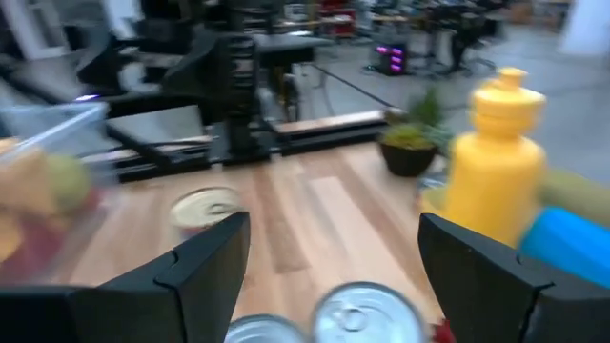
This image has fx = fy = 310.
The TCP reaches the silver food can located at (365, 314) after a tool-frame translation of 3.8 centimetres to the right, 14.0 centimetres down and 9.9 centimetres forward.
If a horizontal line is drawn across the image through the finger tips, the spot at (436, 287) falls below it.
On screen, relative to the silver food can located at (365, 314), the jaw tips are higher.
